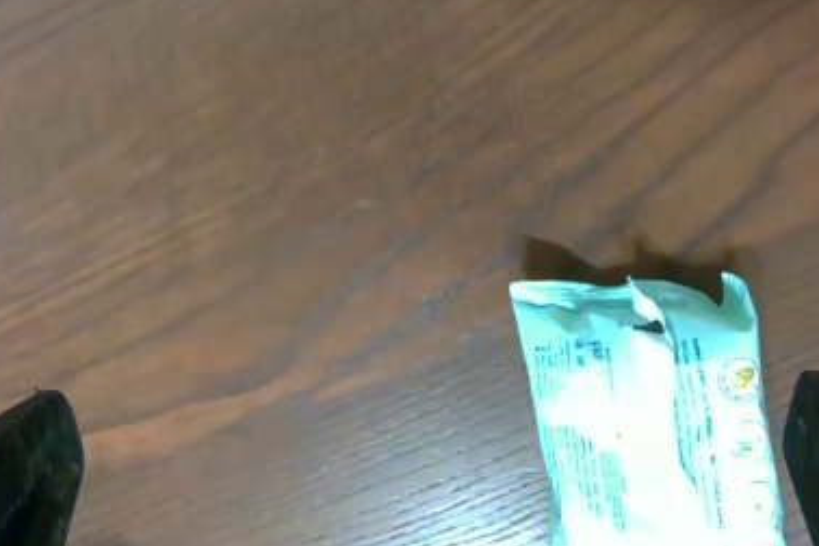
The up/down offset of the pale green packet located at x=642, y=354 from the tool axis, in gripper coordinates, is 67mm down.
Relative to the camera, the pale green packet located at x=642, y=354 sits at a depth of 218mm.
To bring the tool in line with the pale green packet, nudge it right.
